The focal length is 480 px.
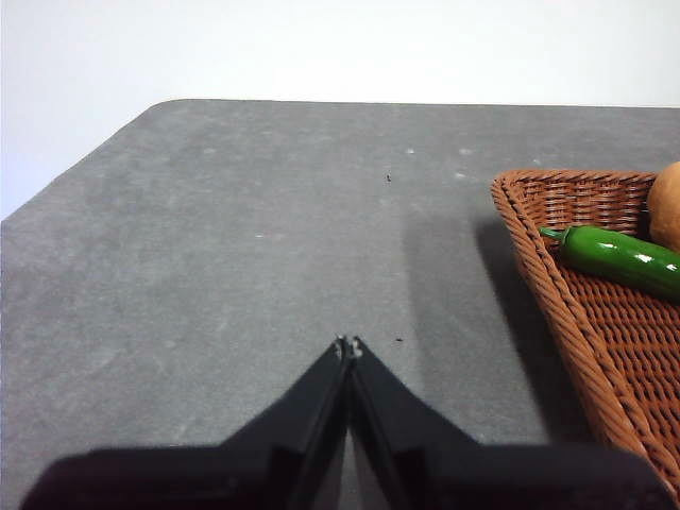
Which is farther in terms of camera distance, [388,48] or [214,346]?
[388,48]

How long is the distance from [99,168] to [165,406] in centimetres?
35.5

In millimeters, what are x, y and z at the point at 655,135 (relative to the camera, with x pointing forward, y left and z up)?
(620, -393, 154)

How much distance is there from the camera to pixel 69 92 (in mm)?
724

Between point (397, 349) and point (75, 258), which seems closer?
point (397, 349)

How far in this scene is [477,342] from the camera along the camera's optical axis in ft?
0.980

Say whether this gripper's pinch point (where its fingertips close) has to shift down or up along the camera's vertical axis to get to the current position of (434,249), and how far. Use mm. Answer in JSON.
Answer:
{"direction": "up", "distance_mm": 35}

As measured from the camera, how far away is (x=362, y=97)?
72.8cm

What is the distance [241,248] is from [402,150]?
266 mm

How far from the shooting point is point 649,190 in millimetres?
363

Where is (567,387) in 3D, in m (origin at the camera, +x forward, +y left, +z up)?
(0.269, -0.122, -0.073)

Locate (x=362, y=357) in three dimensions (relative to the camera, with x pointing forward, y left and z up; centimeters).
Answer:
(11.5, -0.4, -2.4)

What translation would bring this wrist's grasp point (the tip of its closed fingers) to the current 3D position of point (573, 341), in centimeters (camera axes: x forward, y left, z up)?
(9.3, -10.0, -0.9)

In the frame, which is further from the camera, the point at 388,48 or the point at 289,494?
the point at 388,48

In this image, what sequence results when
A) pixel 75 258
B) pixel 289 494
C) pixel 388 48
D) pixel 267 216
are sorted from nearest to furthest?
pixel 289 494, pixel 75 258, pixel 267 216, pixel 388 48

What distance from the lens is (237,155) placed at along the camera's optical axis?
54.9cm

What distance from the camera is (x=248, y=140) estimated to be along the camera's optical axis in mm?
592

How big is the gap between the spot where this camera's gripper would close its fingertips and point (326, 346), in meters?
0.174

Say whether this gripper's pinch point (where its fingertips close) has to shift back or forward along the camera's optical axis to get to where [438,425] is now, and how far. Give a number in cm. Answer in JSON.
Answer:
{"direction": "back", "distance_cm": 3.9}

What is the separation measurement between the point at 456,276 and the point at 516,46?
0.481 meters

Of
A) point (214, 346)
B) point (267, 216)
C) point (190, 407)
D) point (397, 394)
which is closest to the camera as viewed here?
point (397, 394)

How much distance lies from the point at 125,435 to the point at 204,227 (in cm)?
20.5

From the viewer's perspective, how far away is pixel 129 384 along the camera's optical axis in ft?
0.882

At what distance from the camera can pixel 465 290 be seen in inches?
13.52

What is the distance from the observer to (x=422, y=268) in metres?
0.367

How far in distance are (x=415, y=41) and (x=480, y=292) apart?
1.561 ft

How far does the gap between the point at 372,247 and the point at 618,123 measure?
1.556ft
